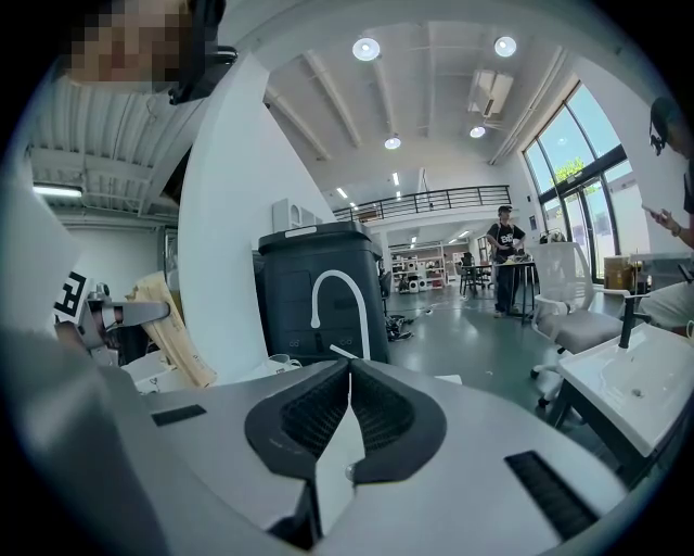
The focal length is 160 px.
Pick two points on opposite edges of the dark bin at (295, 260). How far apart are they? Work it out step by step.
Real size ~ 51.7 cm
Opposite edges: (266, 299), (380, 291)
Apparent size = sqrt((380 - 266)**2 + (299 - 291)**2) = 114 px
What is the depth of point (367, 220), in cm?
530.1
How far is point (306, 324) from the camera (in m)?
0.671
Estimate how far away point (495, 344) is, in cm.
128.2
